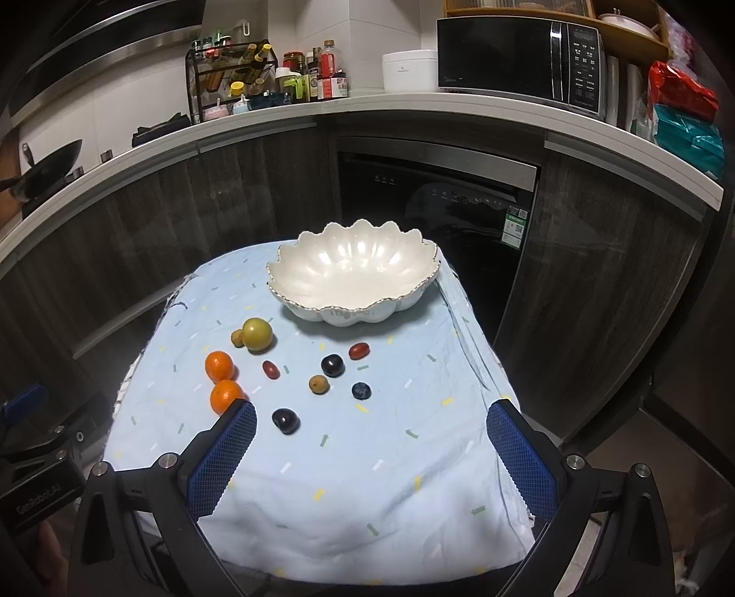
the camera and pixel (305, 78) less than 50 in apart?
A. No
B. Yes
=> B
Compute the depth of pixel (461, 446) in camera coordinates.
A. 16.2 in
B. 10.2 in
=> B
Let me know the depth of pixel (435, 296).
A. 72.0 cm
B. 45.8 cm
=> B
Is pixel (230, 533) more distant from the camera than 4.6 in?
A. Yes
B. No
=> A
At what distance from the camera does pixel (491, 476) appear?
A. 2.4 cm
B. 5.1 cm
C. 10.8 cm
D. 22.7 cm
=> D
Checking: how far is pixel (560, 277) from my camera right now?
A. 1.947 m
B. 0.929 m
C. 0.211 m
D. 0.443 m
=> D
